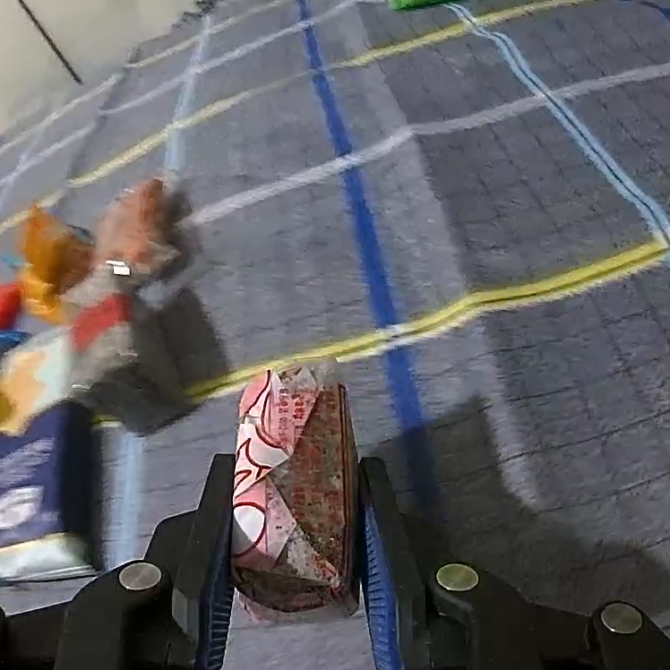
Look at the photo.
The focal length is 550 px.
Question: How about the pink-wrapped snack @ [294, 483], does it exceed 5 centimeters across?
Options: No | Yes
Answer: No

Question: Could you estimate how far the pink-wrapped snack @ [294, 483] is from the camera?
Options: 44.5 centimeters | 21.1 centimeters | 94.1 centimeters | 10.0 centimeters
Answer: 10.0 centimeters

